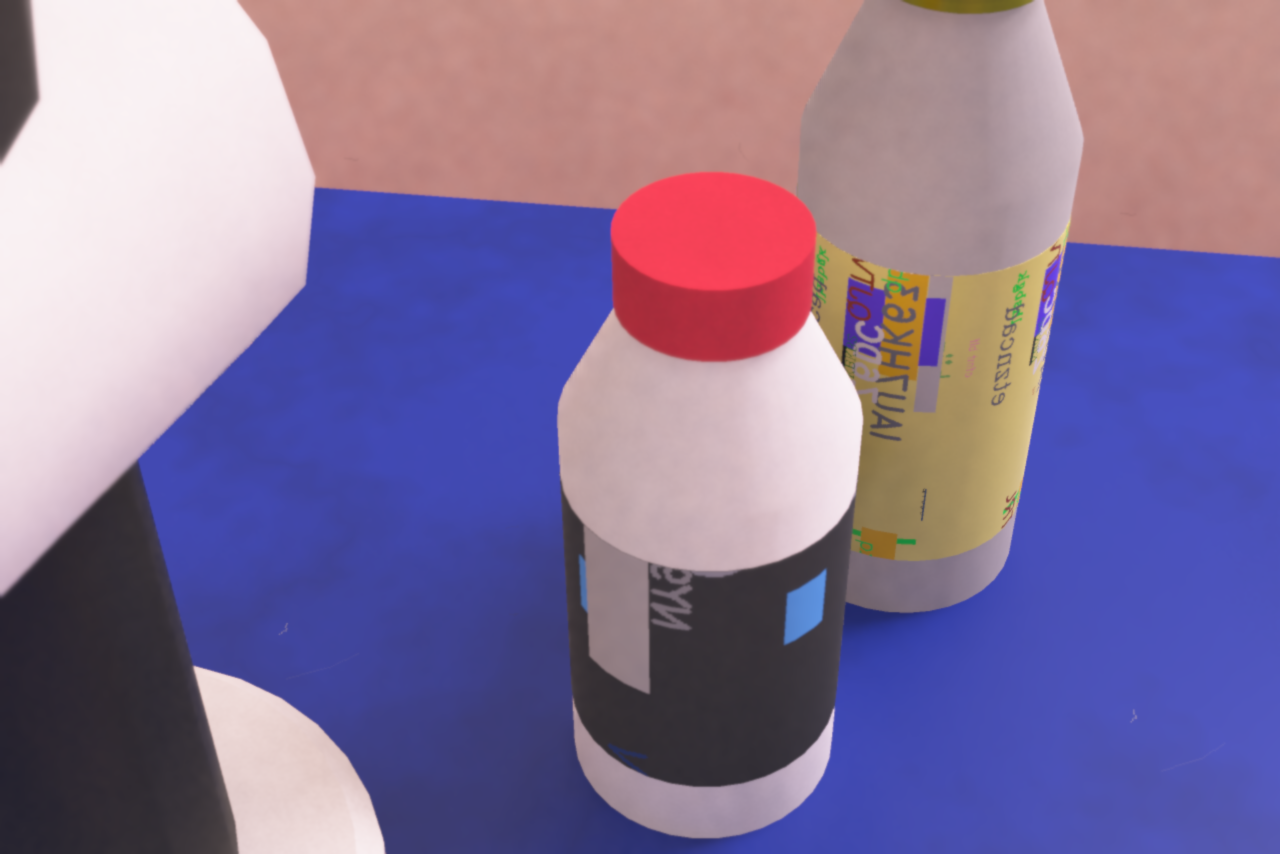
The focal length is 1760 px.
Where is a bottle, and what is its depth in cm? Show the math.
Pixel: (707, 512)
Endpoints: (561, 492), (853, 517)
Apparent size = √((853 − 561)² + (517 − 492)²) = 293 px
Physical size ≈ 4.7 cm
Distance from the camera = focal length × physical size / apparent size = 1760 × 4.7 / 293 = 28.2 cm
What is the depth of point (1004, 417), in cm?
32.7
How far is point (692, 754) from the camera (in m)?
0.30
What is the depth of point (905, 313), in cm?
30.6
